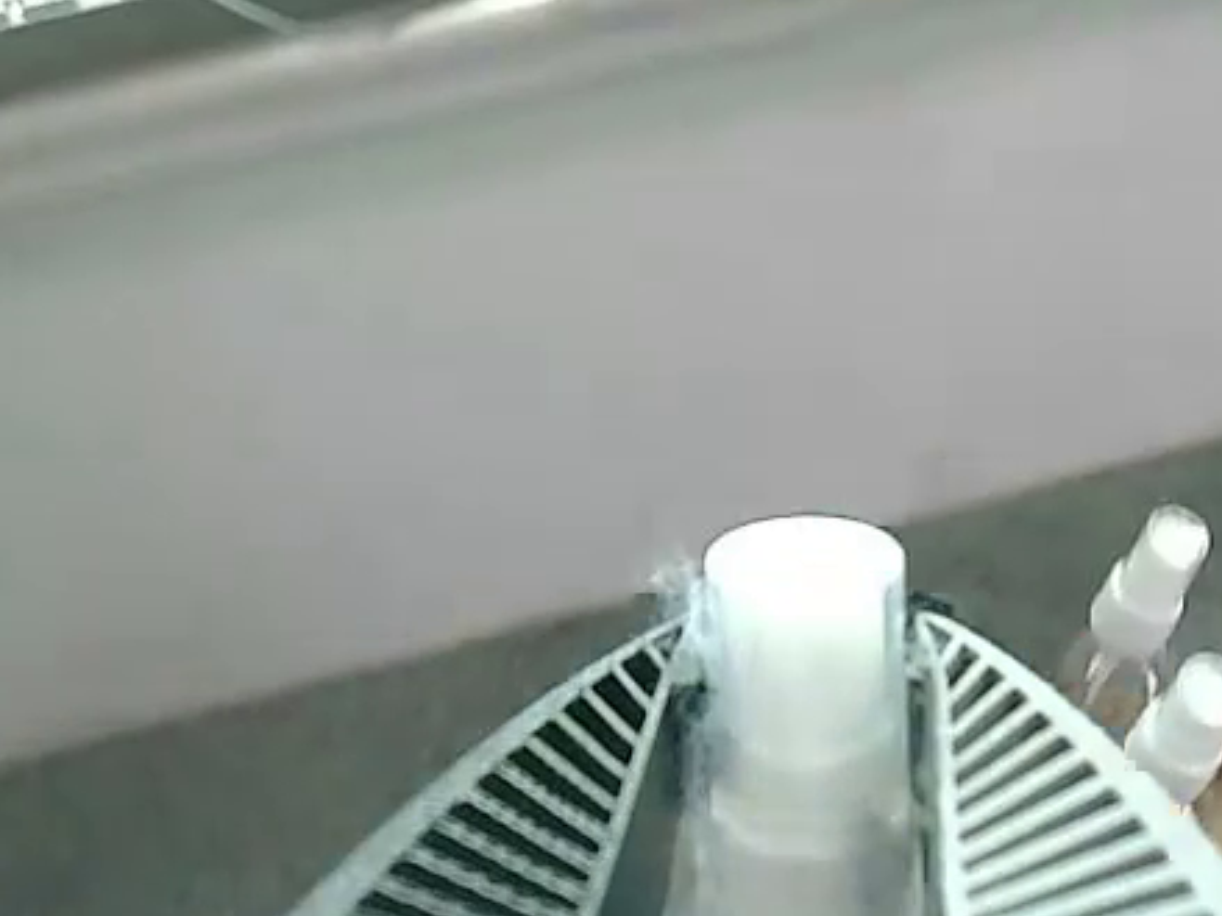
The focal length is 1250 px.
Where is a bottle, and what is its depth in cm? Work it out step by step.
Position in the image: (1112, 669)
Edges: (1098, 596), (1170, 634)
Apparent size = √((1170 − 1098)² + (634 − 596)²) = 81 px
Physical size ≈ 2.2 cm
Depth = focal length × physical size / apparent size = 1250 × 2.2 / 81 = 34.0 cm
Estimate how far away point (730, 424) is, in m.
0.537
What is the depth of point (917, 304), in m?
0.527
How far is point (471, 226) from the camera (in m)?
0.464
